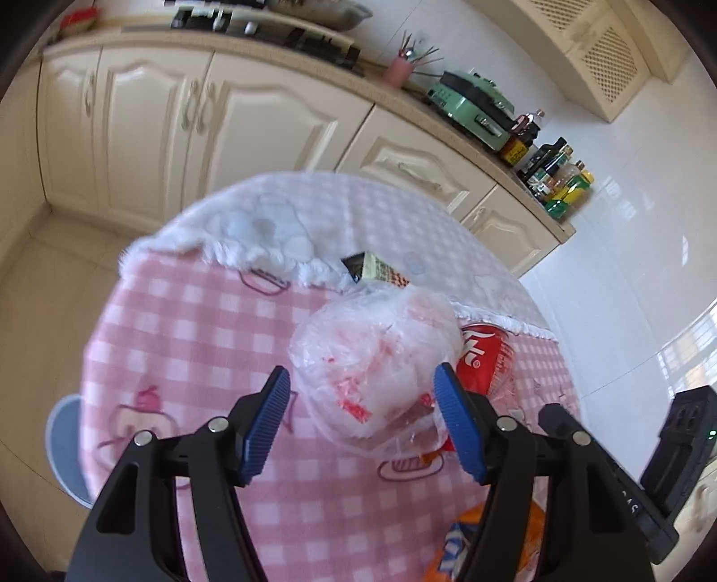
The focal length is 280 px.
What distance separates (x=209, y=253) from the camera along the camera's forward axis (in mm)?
165

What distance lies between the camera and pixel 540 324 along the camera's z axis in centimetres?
37.7

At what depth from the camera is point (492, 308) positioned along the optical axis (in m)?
0.314

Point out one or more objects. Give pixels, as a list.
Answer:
- pale blue round bin (62, 452)
- orange snack packet (452, 551)

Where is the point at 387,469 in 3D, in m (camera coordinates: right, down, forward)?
(0.016, 0.104, 0.146)

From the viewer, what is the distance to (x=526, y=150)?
806mm

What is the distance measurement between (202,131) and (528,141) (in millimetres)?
1091

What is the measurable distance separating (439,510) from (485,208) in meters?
0.800

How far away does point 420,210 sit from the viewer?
1.188 feet

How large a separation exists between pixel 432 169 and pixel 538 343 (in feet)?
1.690

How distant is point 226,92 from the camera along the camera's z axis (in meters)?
0.453

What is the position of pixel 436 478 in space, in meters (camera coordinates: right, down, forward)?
(0.052, 0.123, 0.156)

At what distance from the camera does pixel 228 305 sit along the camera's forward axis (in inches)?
6.15

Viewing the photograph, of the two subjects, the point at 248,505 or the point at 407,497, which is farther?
the point at 407,497

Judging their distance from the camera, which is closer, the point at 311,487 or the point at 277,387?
the point at 277,387

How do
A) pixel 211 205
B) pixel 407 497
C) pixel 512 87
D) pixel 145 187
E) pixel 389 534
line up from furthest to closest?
pixel 512 87 → pixel 145 187 → pixel 211 205 → pixel 407 497 → pixel 389 534

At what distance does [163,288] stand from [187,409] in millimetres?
75

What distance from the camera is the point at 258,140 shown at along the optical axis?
572 millimetres
